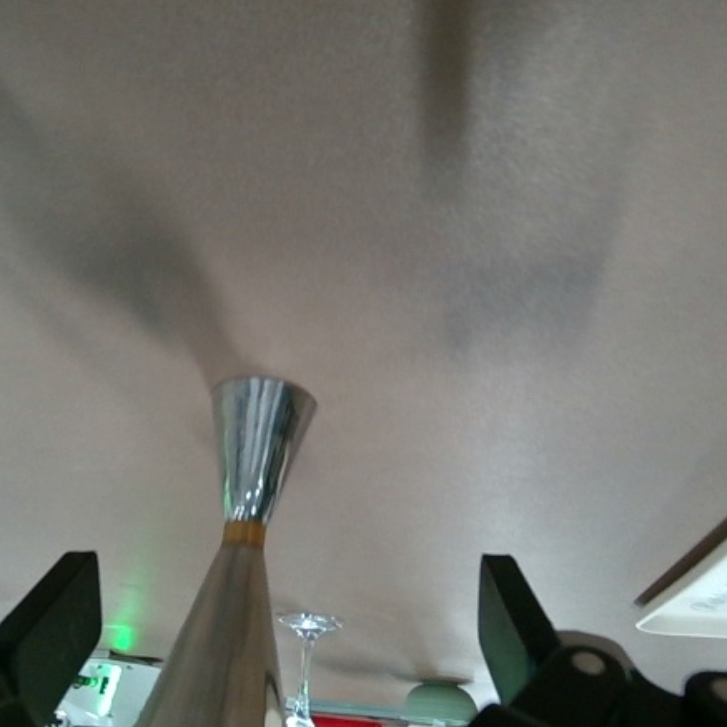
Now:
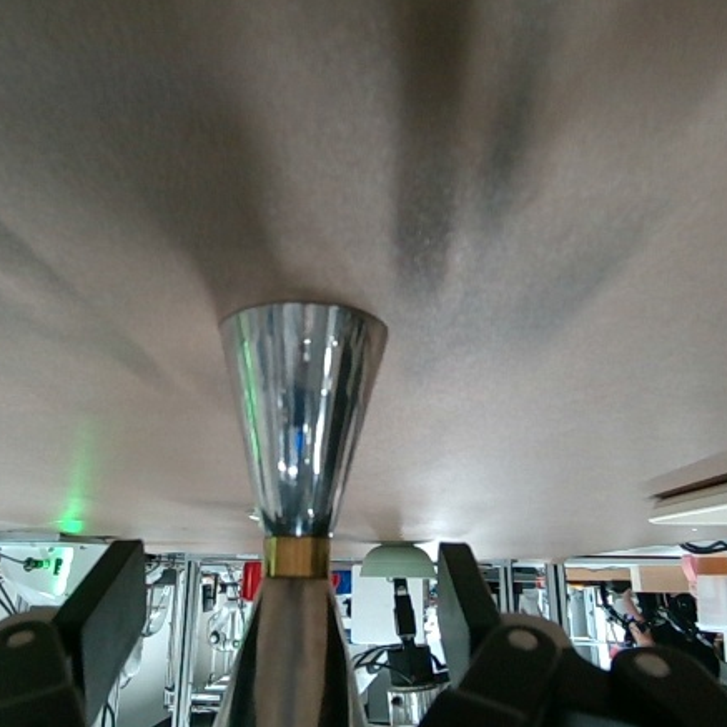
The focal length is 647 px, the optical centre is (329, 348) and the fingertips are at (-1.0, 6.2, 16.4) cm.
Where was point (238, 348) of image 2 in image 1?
[220, 405]
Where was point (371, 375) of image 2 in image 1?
[304, 428]
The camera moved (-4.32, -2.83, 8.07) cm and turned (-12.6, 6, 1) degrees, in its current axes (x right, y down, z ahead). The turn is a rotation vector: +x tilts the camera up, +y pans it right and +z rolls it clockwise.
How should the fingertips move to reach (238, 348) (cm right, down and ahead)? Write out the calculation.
In image 1: (220, 405)
Lens distortion: small
Without the rotation = (220, 405) rotated by (12.6, -6, -1) degrees = (148, 264)
Parallax in x = 148 - 238 = -90 px
Pixels from centre = 148 - 329 = -181 px
Depth = (focal length * move right - pixels from centre * move ahead) / parallax = (647 * (-4.32) - (-181) * 8.07) / (-90) = (-2795.04 - (-1460.67)) / (-90) = -1334.37 / (-90) = 14.8 cm
Right of the camera = (x - centre x) * depth / focal length = (238 - 329) * 14.8 / 647 = -2.1 cm
Down from the camera = (y - centre y) * depth / focal length = (348 - 348) * 14.8 / 647 = 0.0 cm
From the fingertips = (right, down, depth) - fingertips = (-2.1, 0.0, 14.8) - (-1.0, 6.2, 16.4) = (-1.1, -6.2, -1.6) cm
Between the fingers? no
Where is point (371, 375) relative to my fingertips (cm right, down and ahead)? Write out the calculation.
In image 1: (304, 428)
Lens distortion: small
Without the rotation = (304, 428) rotated by (12.6, -6, -1) degrees = (236, 286)
Parallax in x = 236 - 371 = -135 px
Pixels from centre = 236 - 329 = -93 px
Depth = (focal length * move right - pixels from centre * move ahead) / parallax = (647 * (-4.32) - (-93) * 8.07) / (-135) = (-2795.04 - (-750.51)) / (-135) = -2044.53 / (-135) = 15.1 cm
Right of the camera = (x - centre x) * depth / focal length = (371 - 329) * 15.1 / 647 = 1.0 cm
Down from the camera = (y - centre y) * depth / focal length = (375 - 348) * 15.1 / 647 = 0.6 cm
From the fingertips = (right, down, depth) - fingertips = (1.0, 0.6, 15.1) - (-1.0, 6.2, 16.4) = (2.0, -5.6, -1.3) cm
Between the fingers? no
